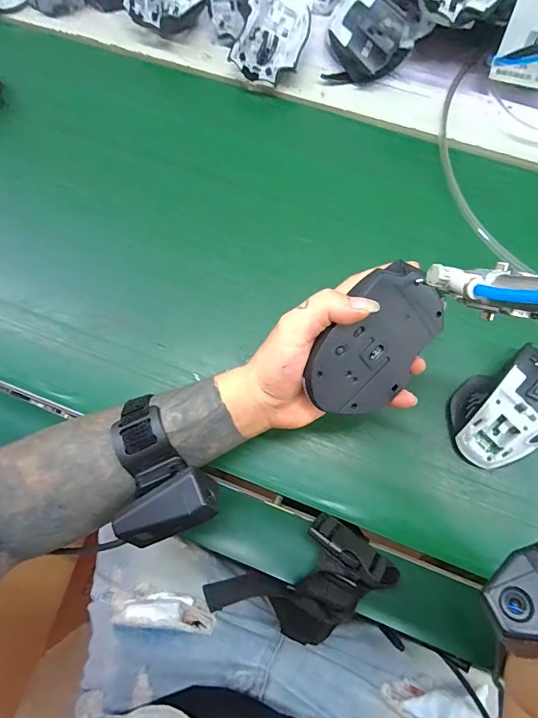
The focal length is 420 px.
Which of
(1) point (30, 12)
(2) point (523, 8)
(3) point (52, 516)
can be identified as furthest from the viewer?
(1) point (30, 12)

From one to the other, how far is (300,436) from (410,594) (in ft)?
0.499

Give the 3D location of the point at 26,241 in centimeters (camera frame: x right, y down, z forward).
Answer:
(-26.3, -12.8, 46.6)

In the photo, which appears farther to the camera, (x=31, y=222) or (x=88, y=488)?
(x=31, y=222)

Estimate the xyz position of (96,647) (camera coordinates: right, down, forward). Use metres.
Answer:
(-0.190, 0.320, 0.473)

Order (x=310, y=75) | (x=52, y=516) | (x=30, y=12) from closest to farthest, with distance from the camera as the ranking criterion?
(x=52, y=516) → (x=310, y=75) → (x=30, y=12)

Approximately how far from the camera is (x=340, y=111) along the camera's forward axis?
471 millimetres

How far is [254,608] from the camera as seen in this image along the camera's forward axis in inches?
20.27

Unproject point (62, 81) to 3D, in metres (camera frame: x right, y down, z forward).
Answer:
(-0.240, -0.323, 0.498)

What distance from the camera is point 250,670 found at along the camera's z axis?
16.77 inches

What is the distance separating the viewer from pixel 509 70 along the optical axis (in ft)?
1.373

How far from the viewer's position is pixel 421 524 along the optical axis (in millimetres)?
341

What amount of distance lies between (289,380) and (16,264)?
1.159ft

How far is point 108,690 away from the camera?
0.428 metres

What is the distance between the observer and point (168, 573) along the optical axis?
49.0 cm

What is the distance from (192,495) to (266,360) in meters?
0.101

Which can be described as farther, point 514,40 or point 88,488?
point 514,40

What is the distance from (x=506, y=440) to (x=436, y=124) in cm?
33.9

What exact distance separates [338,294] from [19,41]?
543 mm

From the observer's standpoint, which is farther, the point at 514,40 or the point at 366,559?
the point at 514,40

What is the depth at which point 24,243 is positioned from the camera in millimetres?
465

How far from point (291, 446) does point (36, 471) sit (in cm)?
19.4

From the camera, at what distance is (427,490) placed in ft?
1.151
